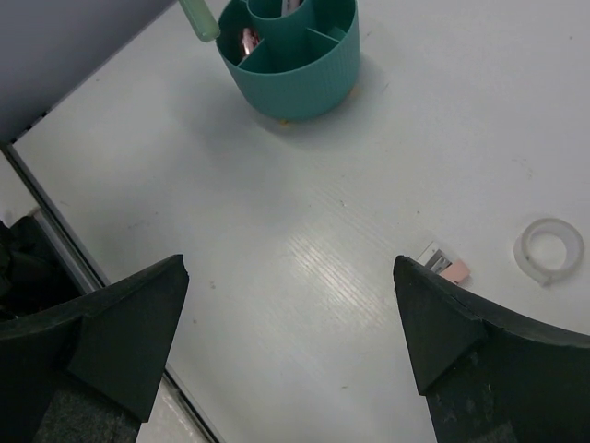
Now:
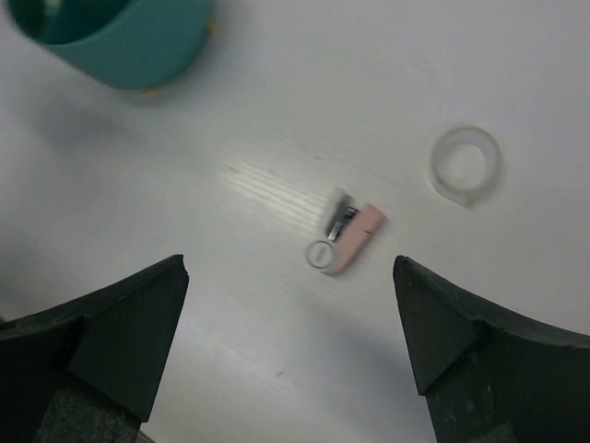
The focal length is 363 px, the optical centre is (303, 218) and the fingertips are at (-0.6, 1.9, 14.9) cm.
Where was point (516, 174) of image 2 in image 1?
out of view
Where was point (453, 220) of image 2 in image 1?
[530, 293]
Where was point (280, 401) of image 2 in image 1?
[338, 412]
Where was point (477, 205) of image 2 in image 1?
[552, 287]
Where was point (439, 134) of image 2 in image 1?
[531, 219]
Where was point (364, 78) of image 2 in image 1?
[471, 160]
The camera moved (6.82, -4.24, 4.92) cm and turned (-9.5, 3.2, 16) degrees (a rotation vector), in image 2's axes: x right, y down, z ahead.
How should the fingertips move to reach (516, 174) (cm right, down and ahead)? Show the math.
Same point in image 1: out of view, so can't triangulate
Depth by eye ≈ 26.8 cm
Right of the camera ≈ 15.9 cm
Down from the camera ≈ -3.3 cm
Offset = (right, down, depth) - fingertips = (15.9, -3.3, 26.8) - (-0.6, 1.9, 14.9) = (16.5, -5.2, 11.9) cm
Between the fingers? no
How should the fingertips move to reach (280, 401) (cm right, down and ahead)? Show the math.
Same point in image 1: (338, 412)
Lens distortion: small
Without the rotation = (338, 412) rotated by (9.5, -3.2, -16) degrees = (356, 327)
Parallax in x = 356 - 280 = 76 px
Pixels from centre = 356 - 303 = 53 px
Depth = (focal length · move right - pixels from centre · move ahead) / parallax = (363 · 6.82 - 53 · 4.92) / 76 = (2475.66 - 260.76) / 76 = 2214.9 / 76 = 29.1 cm
Right of the camera = (x - centre x) · depth / focal length = (280 - 303) · 29.1 / 363 = -1.8 cm
Down from the camera = (y - centre y) · depth / focal length = (401 - 218) · 29.1 / 363 = 14.7 cm
Offset = (right, down, depth) - fingertips = (-1.8, 14.7, 29.1) - (-0.6, 1.9, 14.9) = (-1.2, 12.8, 14.2) cm
Between the fingers? no
